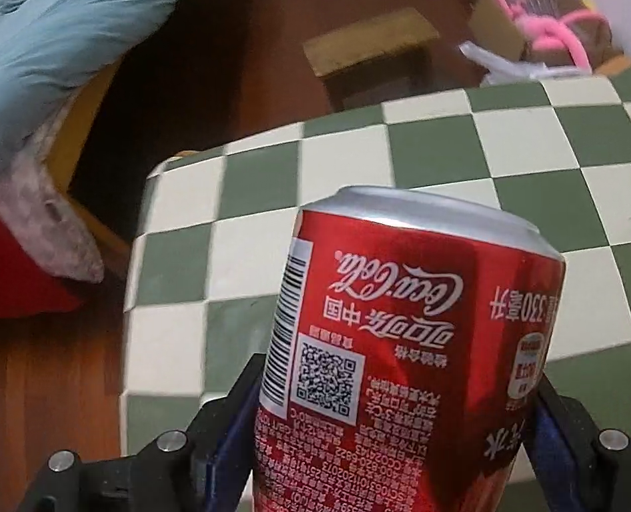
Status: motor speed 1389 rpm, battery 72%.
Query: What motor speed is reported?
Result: 1389 rpm
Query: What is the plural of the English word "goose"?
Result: Geese
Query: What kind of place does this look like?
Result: It looks like a room indoors with a reddish-brown floor and a checkered tabletop.
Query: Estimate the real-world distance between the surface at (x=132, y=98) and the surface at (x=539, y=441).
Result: 1.546 meters
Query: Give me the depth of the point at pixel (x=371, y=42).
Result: 0.762 meters
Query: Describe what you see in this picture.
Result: A gripper holds an upside-down red Coca-Cola can over a green-and-white checkered surface, with fabric and boxes in the background.
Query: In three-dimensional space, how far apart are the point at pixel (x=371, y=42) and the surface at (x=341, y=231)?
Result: 0.819 meters
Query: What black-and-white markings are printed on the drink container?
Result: It has a barcode and a square QR code printed on it.
